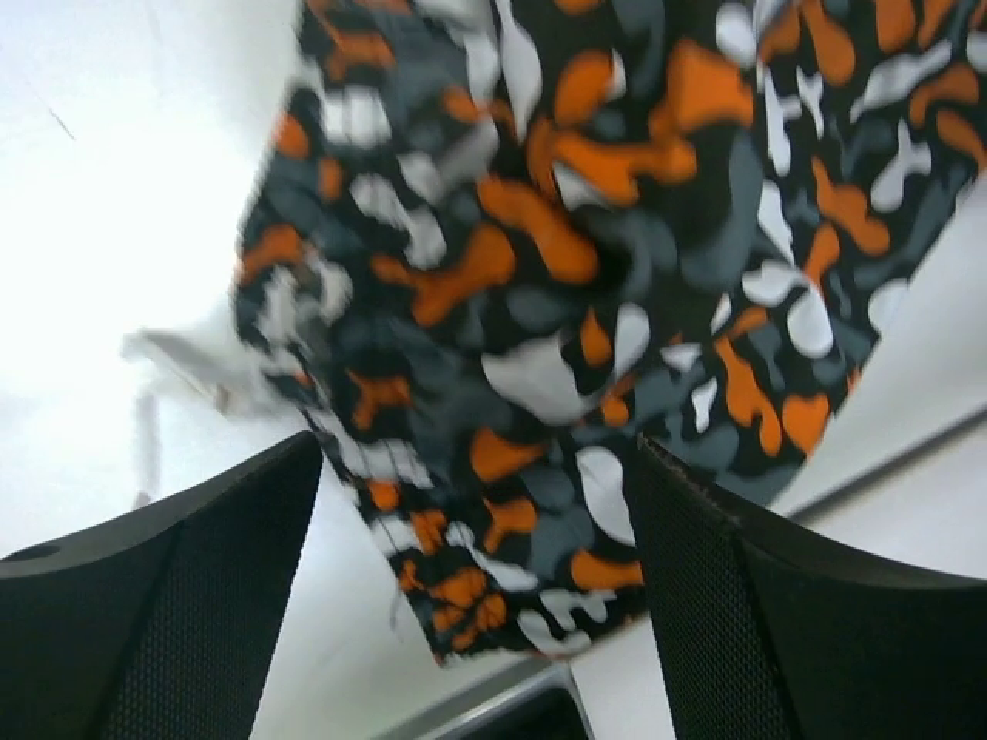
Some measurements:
**How much more must the gripper move forward for its fingers to be level with the blurred white scrap located at 184,361?**
Approx. 71 mm.

**Is the blurred white scrap located at 184,361 on the gripper's right or left side?**
Left.

